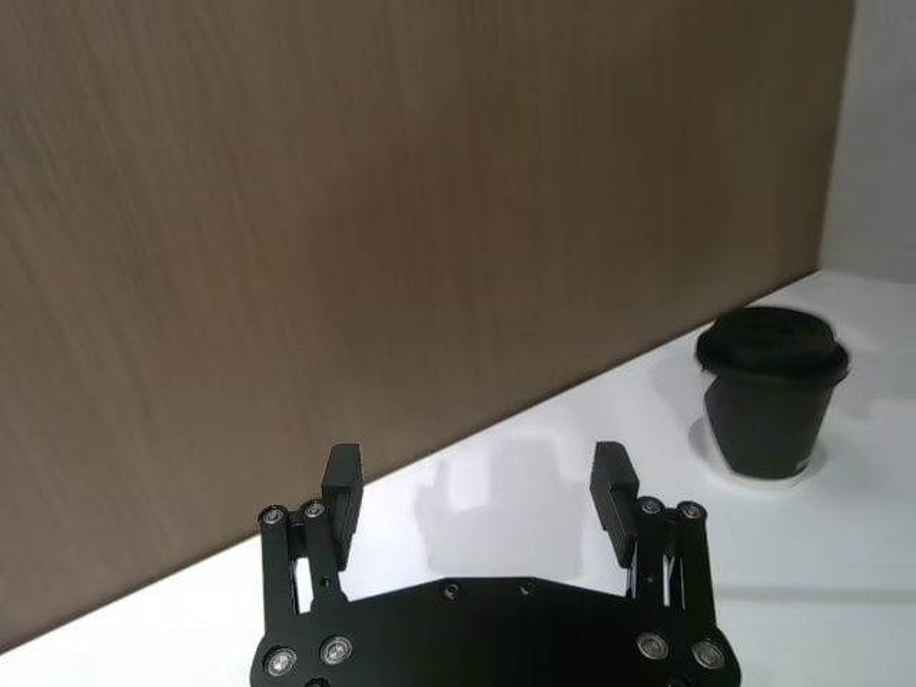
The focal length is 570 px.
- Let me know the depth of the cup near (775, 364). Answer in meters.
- Estimated at 0.335 meters.
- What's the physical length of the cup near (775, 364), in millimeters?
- It's about 120 millimeters long.
